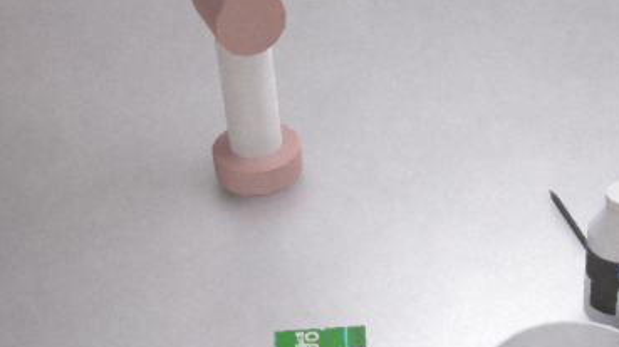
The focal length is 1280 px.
the spot at <411, 10> depth estimate = 1.51 m
depth to the spot at <272, 37> = 1.16 m
the spot at <356, 126> / the spot at <494, 225> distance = 0.22 m
